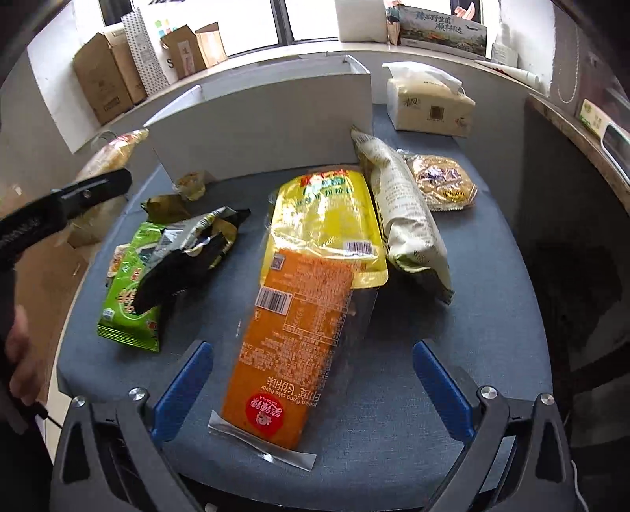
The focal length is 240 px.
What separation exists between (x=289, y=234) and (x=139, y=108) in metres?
0.629

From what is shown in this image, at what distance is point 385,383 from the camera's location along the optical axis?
0.149 m

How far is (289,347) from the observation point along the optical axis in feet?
0.450

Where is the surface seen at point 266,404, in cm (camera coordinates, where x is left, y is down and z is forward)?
(2.6, 7.8, 12.6)

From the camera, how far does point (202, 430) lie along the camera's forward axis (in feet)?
0.467

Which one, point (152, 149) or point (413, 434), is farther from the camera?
point (152, 149)

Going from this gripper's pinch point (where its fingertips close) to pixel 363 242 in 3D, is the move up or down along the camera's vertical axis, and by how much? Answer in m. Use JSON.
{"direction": "up", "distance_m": 0.058}

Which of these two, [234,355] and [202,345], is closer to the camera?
[202,345]

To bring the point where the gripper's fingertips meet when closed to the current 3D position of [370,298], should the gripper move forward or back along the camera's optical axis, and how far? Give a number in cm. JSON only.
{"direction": "forward", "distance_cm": 5.5}

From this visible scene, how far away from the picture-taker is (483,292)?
17.0cm

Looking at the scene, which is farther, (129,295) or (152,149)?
(152,149)

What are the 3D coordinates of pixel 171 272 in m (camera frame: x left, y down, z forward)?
(0.107, 0.000, 0.165)

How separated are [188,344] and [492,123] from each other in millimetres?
697

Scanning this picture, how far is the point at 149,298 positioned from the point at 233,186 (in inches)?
7.43

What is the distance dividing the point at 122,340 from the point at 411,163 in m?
0.359

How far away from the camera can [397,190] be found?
160mm

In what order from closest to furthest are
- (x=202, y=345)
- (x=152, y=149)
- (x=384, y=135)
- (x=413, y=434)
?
(x=202, y=345), (x=413, y=434), (x=384, y=135), (x=152, y=149)

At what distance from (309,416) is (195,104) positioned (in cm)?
32.6

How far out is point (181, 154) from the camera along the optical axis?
26.3 cm

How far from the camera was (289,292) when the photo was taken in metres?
0.149

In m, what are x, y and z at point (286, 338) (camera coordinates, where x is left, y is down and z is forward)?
(0.014, 0.039, 0.139)

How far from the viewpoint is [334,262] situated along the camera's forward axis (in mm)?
155

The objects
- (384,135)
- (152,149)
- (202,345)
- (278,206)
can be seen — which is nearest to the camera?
(202,345)

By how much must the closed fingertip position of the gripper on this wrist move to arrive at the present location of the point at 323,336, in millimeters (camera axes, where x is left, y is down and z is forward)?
(-6, 1, 10)

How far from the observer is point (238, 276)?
0.701 ft

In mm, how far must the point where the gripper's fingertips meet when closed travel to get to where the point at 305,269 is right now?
46

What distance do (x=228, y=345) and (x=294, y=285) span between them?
8.0 cm
